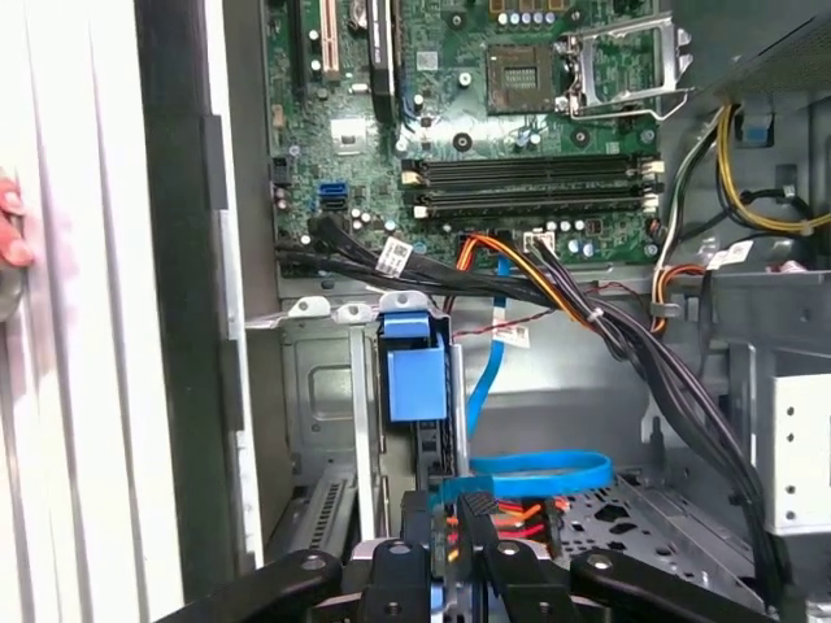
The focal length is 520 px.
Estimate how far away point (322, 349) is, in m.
0.34
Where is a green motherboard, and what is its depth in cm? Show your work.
Pixel: (481, 74)
Endpoints: (270, 132), (656, 132)
Size in pixels = 656 - 270 = 386 px
Physical size ≈ 24.3 cm
Depth = focal length · physical size / size in pixels = 520 · 24.3 / 386 = 32.7 cm
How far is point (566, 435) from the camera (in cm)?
35.5
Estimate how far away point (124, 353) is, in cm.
34.6
